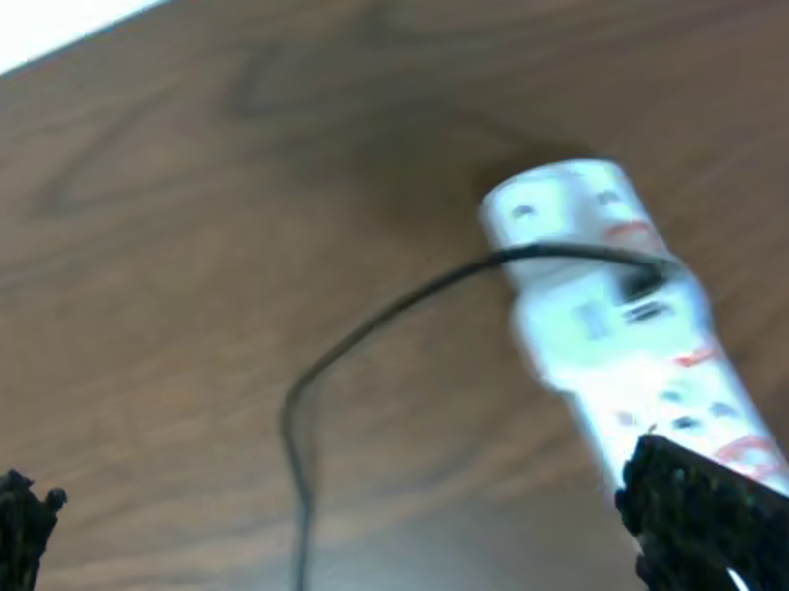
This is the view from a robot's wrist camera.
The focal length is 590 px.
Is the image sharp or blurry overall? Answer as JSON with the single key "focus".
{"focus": "blurry"}

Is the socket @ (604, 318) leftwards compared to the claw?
no

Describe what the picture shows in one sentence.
A black cable is plugged into a white adapter on a white power strip with reddish markings, lying on a brown wood-grain surface, with dark gripper tips at the lower edges.

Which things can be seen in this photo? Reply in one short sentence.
A white power strip, a white plug-in adapter, a black cable, a brown wood-grain surface and dark gripper tips are in view.

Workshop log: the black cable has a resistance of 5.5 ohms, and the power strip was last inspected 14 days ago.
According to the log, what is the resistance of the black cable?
5.5 ohms

